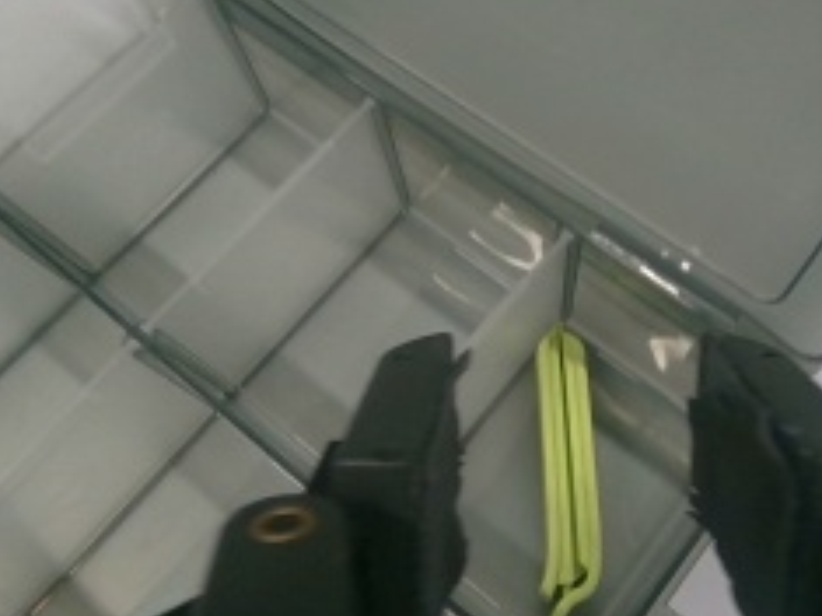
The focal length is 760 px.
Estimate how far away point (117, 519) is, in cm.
16.3
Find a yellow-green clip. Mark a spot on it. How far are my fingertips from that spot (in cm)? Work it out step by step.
Where the fingertips would meet: at (569, 404), depth ≈ 11.2 cm
Yellow-green clip: at (568, 474), depth ≈ 15.6 cm
Forward = object depth - fingertip depth = 15.6 - 11.2 = 4.4 cm
Right of the fingertips ≈ 0.3 cm
Down from the fingertips ≈ 1.7 cm
Total distance = √(forward² + right² + down²) = √(4.4² + 0.3² + 1.7²) = 4.7 cm
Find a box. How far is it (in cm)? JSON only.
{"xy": [631, 75], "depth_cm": 19.2}
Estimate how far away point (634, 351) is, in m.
0.17
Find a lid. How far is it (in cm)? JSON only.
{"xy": [739, 78], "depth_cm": 19.2}
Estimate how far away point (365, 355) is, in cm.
17.5
